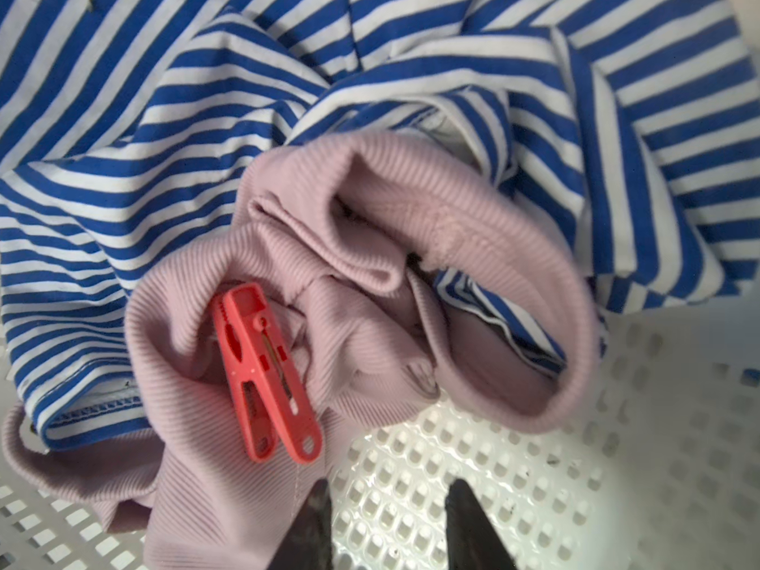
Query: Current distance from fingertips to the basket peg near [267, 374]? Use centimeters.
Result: Distance is 4.5 cm.
